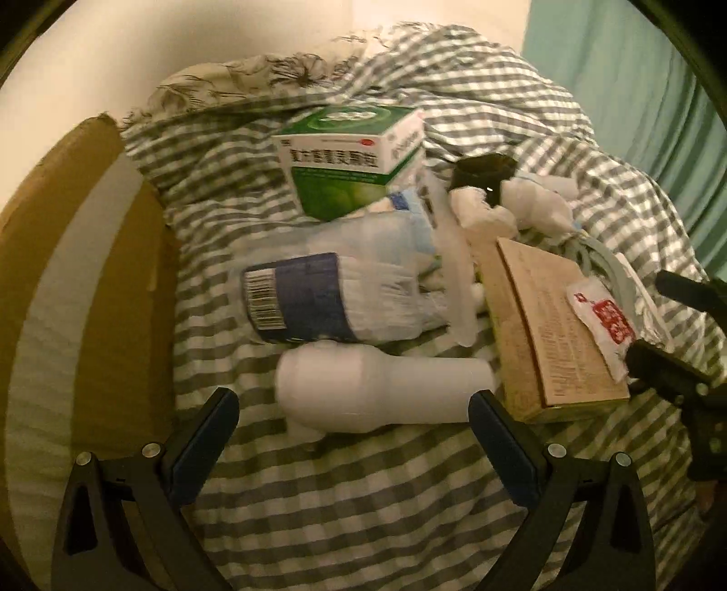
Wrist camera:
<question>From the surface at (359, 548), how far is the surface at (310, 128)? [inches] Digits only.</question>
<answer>10.5</answer>
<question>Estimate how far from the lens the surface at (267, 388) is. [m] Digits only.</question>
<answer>0.152</answer>
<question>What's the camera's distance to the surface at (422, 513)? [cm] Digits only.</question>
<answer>11.3</answer>
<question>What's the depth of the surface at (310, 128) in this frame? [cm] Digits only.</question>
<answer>17.2</answer>
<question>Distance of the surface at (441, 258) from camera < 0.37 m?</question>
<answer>Yes.</answer>
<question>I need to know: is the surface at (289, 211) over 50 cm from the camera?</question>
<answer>No.</answer>
